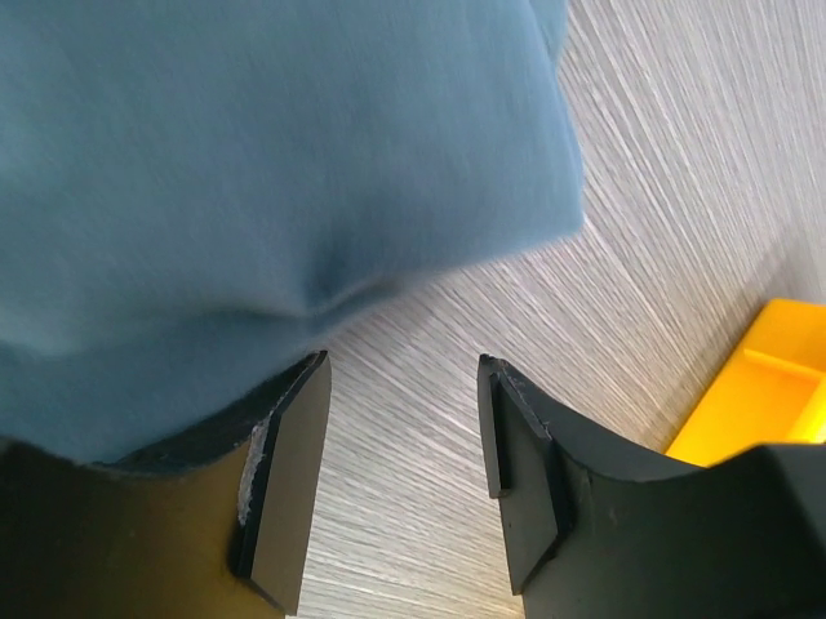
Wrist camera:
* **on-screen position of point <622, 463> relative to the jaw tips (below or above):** below
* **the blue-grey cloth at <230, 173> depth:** 0.13 m
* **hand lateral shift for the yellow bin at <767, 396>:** 0.19 m to the right
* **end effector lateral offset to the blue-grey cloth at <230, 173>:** 0.04 m to the left
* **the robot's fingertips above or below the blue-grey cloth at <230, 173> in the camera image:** below
